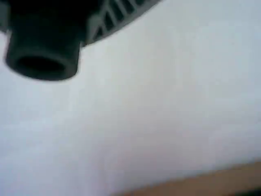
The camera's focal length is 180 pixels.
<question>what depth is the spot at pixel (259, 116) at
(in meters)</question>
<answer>0.234 meters</answer>
